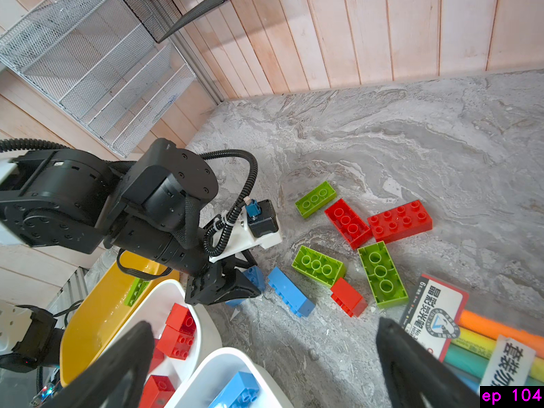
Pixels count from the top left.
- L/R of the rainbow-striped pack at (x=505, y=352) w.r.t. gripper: right
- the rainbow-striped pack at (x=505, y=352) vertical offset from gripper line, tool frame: down 10 centimeters
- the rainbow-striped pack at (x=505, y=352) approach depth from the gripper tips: 5 centimeters
